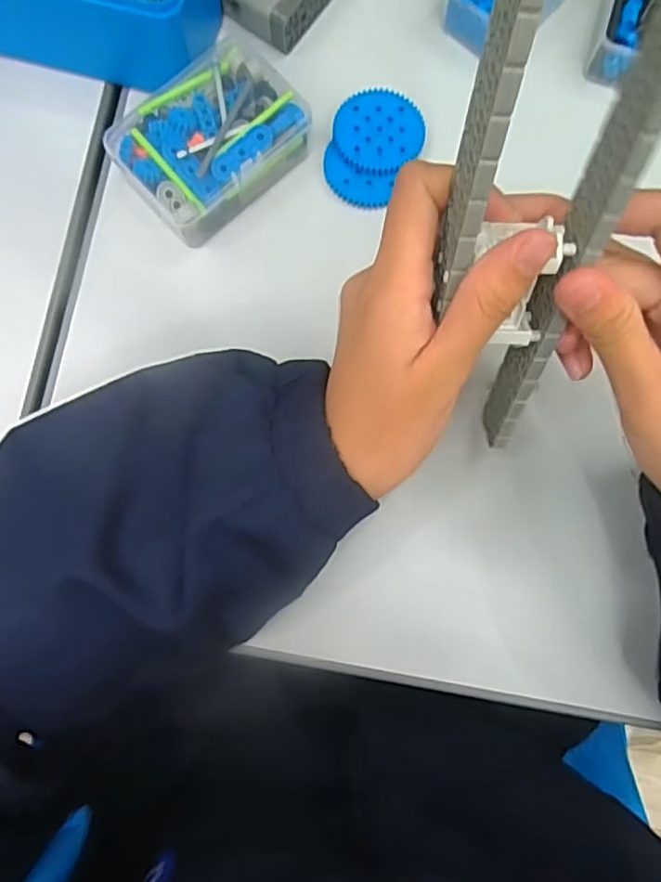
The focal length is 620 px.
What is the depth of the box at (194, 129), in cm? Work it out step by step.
Edge pixels: (142, 199), (284, 79)
Real size ≈ 10.0 cm
Size in pixels = √((284 - 142)² + (199 - 79)²) = 186 px
Distance = focal length · real size / size in pixels = 620 · 10.0 / 186 = 33.3 cm
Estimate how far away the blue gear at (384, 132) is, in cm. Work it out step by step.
Edge pixels: (331, 132), (425, 132)
Real size ≈ 5.2 cm
Size in pixels = 425 - 331 = 94 px
Distance = focal length · real size / size in pixels = 620 · 5.2 / 94 = 34.3 cm
